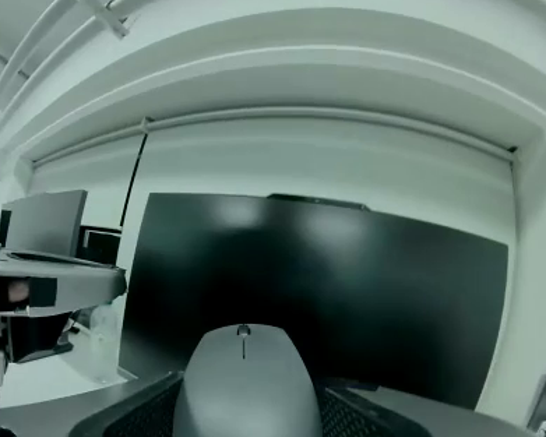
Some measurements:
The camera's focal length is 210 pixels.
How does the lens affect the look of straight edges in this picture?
The wide-angle lens makes straight edges look strongly curved.
checking depth order, the surface at (240,183) or the mouse at (245,409) nearer the camera?
The mouse at (245,409).
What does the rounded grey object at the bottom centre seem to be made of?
It seems to be made of smooth, matte plastic.
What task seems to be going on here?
Handling a computer mouse at a desk
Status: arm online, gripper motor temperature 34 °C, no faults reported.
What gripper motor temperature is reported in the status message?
The reported gripper motor temperature is 34 °C.
